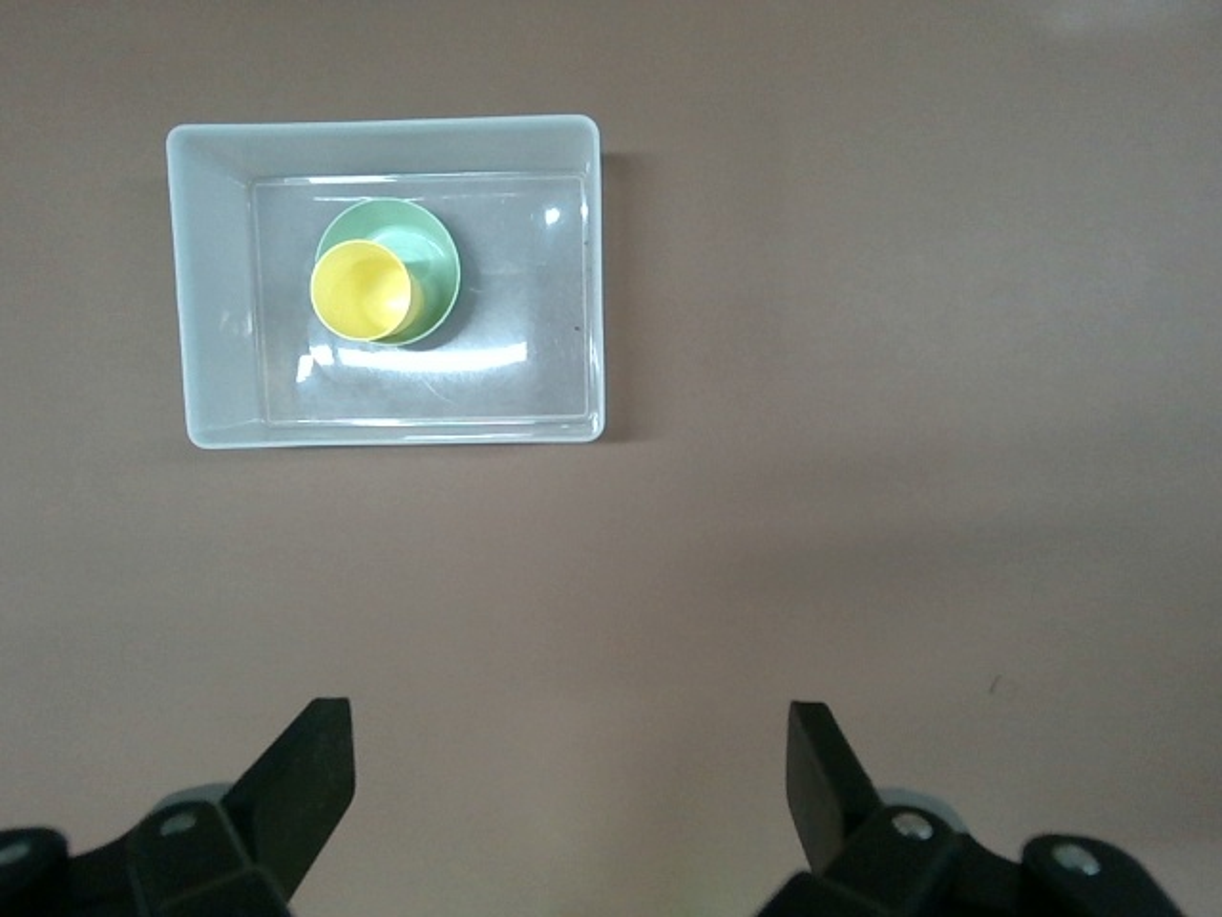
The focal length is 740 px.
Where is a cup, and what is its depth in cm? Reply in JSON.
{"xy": [361, 289], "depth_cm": 57.3}
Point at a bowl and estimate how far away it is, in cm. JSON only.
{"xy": [430, 255], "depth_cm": 64.6}
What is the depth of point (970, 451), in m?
0.663
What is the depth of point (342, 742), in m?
0.148
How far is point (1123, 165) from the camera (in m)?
0.640
